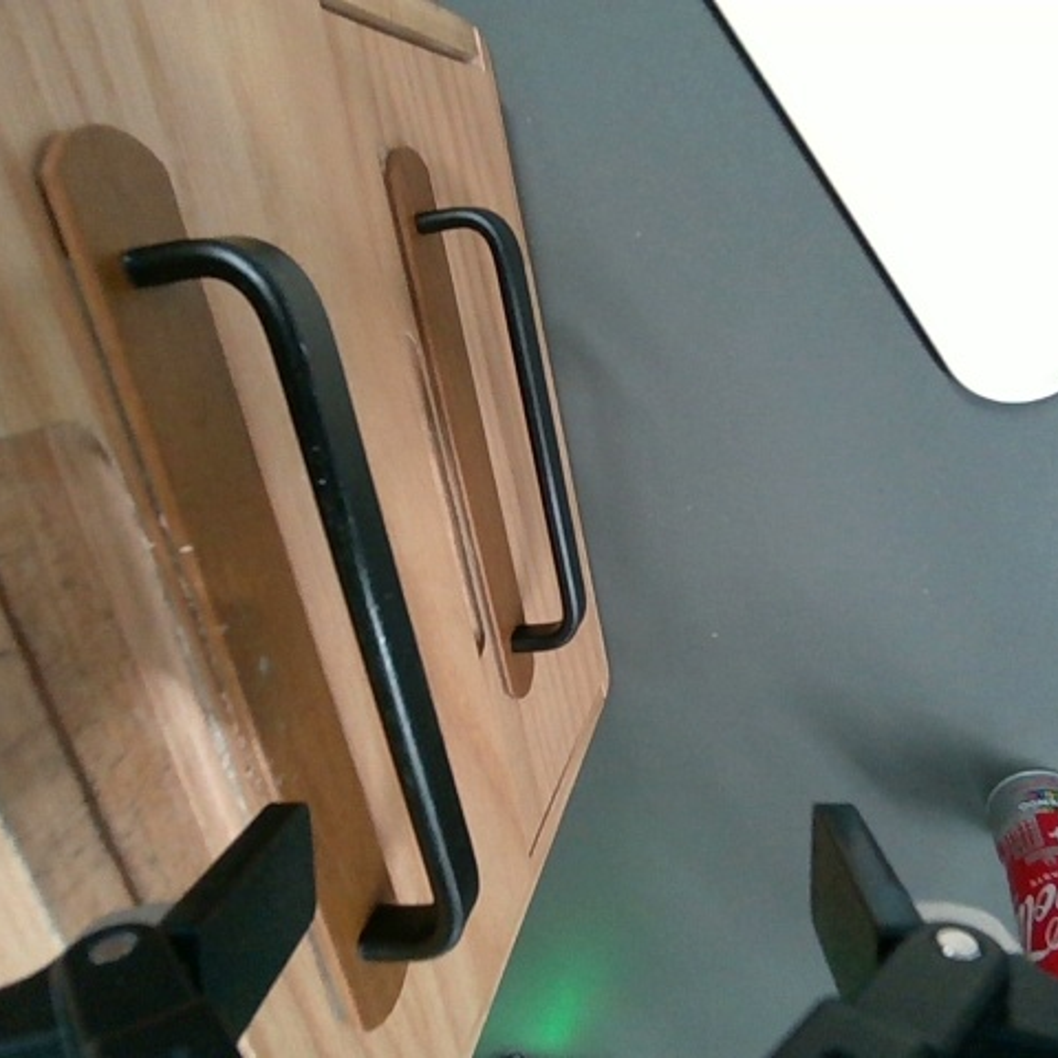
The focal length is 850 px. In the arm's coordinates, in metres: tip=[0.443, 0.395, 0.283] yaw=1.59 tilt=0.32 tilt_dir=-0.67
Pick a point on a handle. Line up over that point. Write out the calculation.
Handle: pixel (402, 931)
Spot straight below the gripper: (709, 420)
Offset right in the picture ≈ -0.046 m
Offset up in the picture ≈ -0.059 m
Picture right, in the arm's axes = (cos(yaw), sin(yaw)) = (cos(1.59), sin(1.59)) = (-0.019, 1.000)
Picture up, in the arm's axes = (-sin(yaw), cos(yaw)) = (-1.000, -0.019)
Move = offset right * picture right + offset up * picture up = -0.046 * (-0.019, 1.000) + (-0.059) * (-1.000, -0.019) = (0.060, -0.045) m
Goal = tip + move = (0.443, 0.395) + (0.060, -0.045) = (0.503, 0.350) m
Length of the move = sqrt(0.060^2 + (-0.045)^2) = 0.075 m
Lined up to begin with (within 0.02 m)? 0.075 >= 0.02, so no
